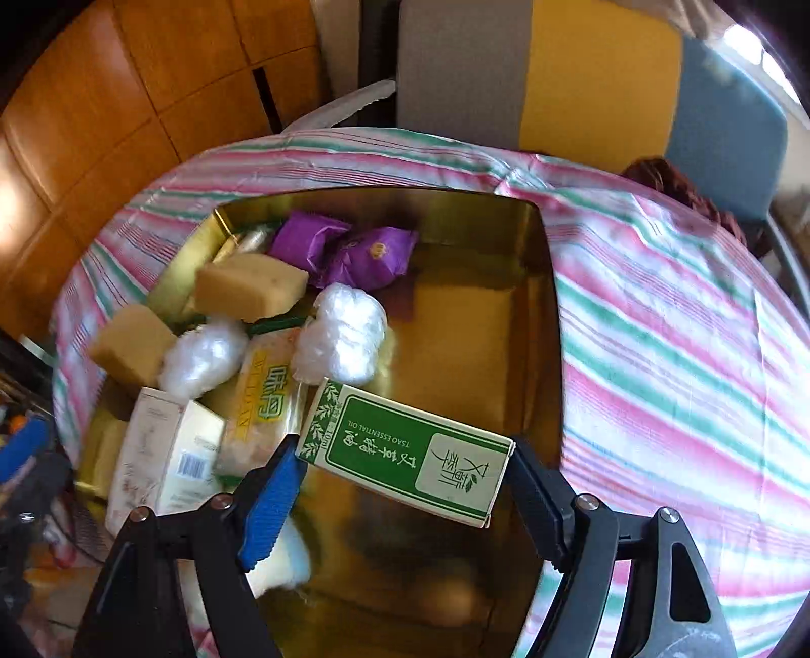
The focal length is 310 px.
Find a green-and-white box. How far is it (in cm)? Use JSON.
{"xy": [408, 451], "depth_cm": 10.0}
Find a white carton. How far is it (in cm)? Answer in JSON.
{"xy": [157, 456], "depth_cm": 11.7}
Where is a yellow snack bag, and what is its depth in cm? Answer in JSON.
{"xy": [266, 400], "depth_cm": 15.8}
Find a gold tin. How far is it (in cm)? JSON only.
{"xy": [550, 304], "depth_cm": 14.9}
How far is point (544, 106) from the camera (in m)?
0.525
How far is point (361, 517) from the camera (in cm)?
14.8
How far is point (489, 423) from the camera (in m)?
0.166
